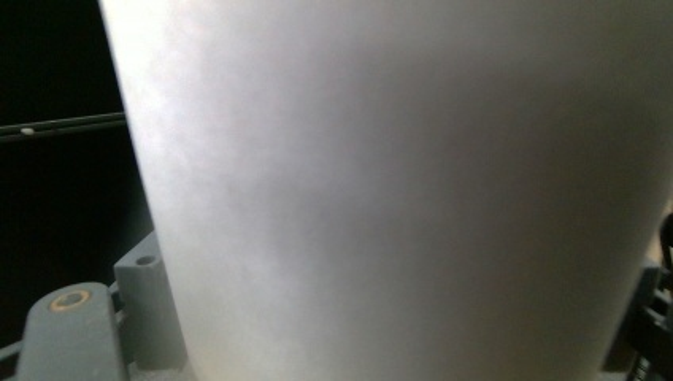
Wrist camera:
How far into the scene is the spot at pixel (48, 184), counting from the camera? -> 95.6 cm
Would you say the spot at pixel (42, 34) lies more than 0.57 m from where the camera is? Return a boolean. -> true
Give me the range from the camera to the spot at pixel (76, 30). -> 95.4 cm
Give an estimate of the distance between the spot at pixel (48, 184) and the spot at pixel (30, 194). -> 4.5 cm
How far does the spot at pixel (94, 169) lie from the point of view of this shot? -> 103.1 cm
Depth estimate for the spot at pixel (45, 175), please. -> 95.1 cm
